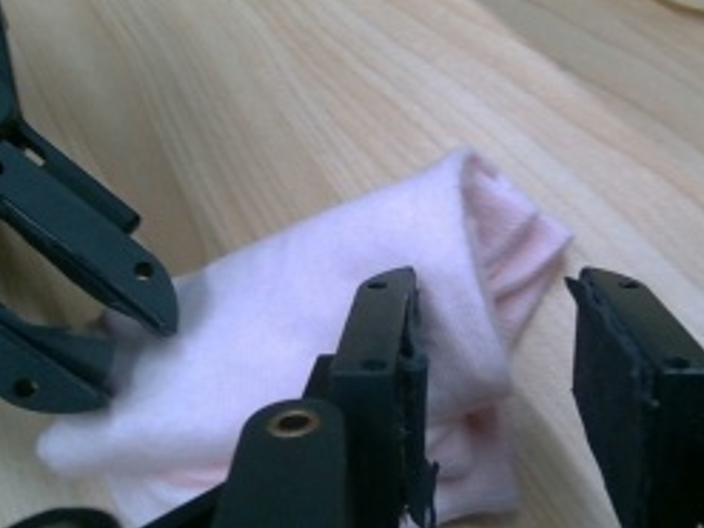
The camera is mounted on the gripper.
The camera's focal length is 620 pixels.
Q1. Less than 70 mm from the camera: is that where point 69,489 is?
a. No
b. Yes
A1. a.

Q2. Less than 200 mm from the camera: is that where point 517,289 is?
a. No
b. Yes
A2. b.

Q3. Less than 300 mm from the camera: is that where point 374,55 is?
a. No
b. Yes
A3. b.

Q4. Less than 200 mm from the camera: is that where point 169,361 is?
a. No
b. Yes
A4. b.

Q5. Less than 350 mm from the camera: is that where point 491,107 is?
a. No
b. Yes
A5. b.

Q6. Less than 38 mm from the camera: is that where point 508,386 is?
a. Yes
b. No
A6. b.

